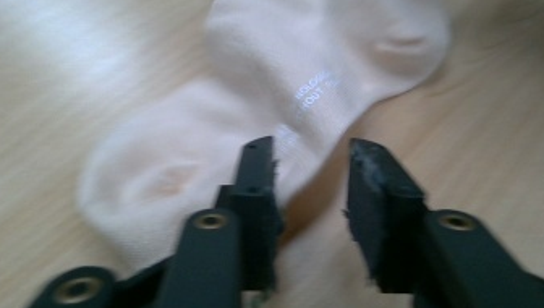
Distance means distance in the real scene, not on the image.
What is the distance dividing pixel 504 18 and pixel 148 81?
0.617 ft

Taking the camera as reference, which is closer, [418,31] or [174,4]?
[418,31]

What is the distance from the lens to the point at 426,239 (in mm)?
69

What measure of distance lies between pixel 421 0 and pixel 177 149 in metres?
0.130

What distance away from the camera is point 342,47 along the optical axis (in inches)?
6.24

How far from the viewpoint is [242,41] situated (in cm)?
13.7

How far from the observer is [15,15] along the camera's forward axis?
0.657 ft

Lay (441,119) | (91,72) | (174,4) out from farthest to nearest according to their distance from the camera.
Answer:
(174,4) > (91,72) > (441,119)

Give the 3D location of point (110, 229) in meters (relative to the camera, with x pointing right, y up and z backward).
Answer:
(-0.050, -0.023, -0.109)

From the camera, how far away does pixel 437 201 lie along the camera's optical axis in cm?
12.7

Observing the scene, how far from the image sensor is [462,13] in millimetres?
190

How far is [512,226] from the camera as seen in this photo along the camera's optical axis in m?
0.121

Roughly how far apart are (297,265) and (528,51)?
6.24 inches

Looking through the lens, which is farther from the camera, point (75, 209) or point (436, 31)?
point (436, 31)

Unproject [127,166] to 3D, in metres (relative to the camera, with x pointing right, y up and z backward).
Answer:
(-0.050, -0.004, -0.122)

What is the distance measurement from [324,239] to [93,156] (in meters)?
0.096

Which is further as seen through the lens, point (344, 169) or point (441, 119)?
point (441, 119)

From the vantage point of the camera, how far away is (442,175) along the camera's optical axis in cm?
13.3

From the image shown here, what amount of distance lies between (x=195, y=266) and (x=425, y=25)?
151 millimetres

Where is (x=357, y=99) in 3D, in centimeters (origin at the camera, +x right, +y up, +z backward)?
(3.5, 2.2, -14.3)

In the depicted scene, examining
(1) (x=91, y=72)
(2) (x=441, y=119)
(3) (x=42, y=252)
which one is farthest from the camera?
(1) (x=91, y=72)

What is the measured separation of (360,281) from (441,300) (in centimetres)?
4.9

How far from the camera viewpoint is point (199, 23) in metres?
0.191
